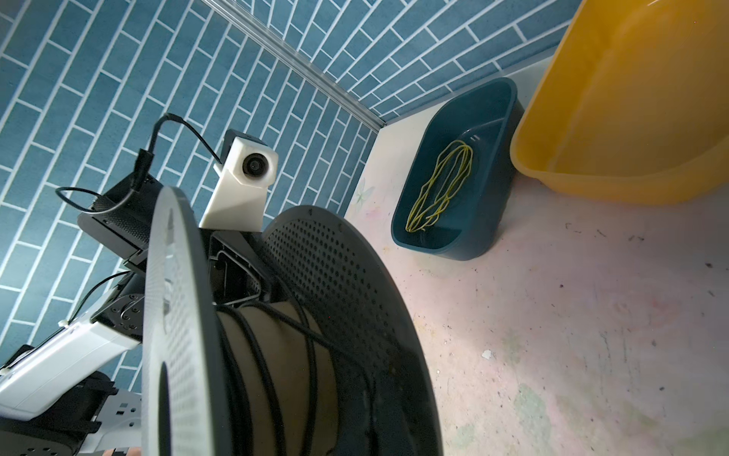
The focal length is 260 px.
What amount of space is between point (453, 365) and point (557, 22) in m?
0.474

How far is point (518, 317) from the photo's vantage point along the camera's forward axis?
28.4cm

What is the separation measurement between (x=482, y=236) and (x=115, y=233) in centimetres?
38.7

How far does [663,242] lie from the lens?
8.41 inches

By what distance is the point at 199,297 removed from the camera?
0.074 metres

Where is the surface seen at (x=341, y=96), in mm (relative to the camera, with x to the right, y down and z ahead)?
(-90, -407, 784)

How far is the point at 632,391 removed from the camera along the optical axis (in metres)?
0.198

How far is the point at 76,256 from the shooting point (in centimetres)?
57.0

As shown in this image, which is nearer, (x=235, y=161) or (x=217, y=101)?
(x=235, y=161)

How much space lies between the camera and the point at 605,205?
25.6 cm

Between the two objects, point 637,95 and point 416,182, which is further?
point 416,182

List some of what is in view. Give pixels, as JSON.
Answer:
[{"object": "cable", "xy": [256, 355]}]

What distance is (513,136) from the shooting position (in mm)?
293

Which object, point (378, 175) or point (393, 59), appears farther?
point (378, 175)

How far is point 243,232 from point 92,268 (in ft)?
2.105

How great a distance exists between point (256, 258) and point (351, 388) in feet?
0.367

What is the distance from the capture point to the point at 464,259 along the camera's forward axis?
35.7 cm

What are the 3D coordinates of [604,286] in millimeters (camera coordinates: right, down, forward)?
(213, 41, 235)
